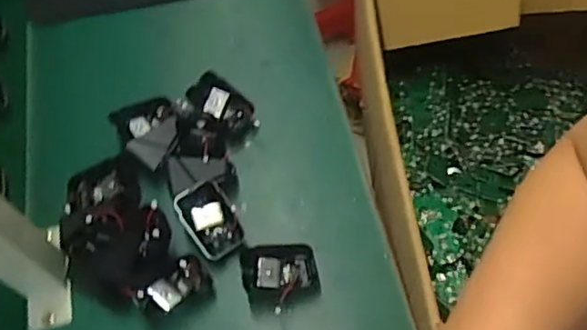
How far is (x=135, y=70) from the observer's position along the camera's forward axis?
69.7 centimetres

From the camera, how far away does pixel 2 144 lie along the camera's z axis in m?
0.658

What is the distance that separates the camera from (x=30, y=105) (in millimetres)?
686

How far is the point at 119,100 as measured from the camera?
0.687 m

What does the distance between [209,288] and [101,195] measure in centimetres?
15.3

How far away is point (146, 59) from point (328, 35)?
3.166ft

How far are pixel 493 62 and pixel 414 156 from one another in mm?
234

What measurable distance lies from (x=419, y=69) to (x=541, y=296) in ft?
1.901

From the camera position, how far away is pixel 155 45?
706 millimetres

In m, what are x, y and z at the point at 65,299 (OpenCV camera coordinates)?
(-0.214, 0.127, 0.566)

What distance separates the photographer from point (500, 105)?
2.765ft

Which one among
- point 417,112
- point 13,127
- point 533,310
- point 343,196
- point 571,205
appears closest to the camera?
point 533,310

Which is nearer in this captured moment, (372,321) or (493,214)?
(372,321)

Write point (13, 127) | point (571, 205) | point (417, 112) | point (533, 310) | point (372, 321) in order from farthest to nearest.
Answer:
point (417, 112) > point (13, 127) > point (372, 321) > point (571, 205) > point (533, 310)

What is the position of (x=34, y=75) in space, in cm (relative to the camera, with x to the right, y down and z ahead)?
(-30.4, -10.5, 70.2)

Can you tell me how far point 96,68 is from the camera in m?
0.699

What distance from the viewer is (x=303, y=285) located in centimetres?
54.9

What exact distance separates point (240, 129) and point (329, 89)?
0.391 ft

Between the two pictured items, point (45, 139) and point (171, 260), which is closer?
point (171, 260)

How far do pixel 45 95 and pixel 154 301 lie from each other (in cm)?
29.9

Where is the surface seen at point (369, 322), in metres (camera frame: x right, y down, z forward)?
(0.069, 0.142, 0.538)

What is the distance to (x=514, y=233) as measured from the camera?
12.44 inches

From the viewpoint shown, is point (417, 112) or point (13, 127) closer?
point (13, 127)
